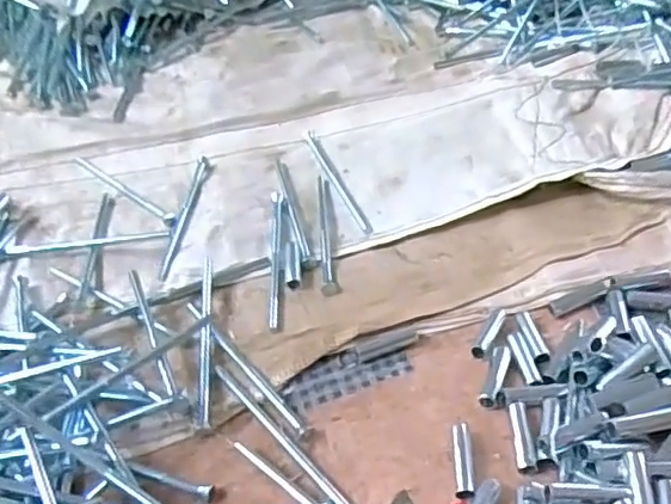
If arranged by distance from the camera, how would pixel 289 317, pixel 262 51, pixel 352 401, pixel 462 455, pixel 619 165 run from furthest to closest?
pixel 262 51 > pixel 619 165 > pixel 289 317 > pixel 352 401 > pixel 462 455

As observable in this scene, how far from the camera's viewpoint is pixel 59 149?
66.2 centimetres

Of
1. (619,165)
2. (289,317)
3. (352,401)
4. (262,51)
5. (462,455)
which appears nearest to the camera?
(462,455)

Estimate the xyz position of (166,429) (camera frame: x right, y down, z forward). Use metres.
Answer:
(-0.105, 0.111, 0.426)

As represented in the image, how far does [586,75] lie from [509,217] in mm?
217

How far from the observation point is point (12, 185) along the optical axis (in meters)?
0.631

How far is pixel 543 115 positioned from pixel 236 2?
427 millimetres

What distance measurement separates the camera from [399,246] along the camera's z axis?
52.9 cm

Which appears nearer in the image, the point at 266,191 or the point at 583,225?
the point at 583,225

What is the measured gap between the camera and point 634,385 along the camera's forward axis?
387mm

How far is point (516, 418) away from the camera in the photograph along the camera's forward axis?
1.283 feet

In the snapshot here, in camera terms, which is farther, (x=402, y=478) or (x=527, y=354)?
(x=527, y=354)

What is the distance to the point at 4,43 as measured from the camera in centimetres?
84.9

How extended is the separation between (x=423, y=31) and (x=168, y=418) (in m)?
0.551

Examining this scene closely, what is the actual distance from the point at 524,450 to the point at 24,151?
0.533 meters

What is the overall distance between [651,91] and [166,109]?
18.47 inches

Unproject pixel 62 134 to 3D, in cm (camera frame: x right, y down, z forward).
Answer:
(-25.9, -11.1, 67.8)

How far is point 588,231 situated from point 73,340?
38.4 centimetres

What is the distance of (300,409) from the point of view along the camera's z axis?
42.4 cm

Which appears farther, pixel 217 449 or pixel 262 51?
pixel 262 51

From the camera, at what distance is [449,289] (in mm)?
489

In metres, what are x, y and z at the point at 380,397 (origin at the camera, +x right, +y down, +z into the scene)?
(0.028, 0.092, 0.422)

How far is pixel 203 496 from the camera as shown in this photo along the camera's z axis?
38.1 cm
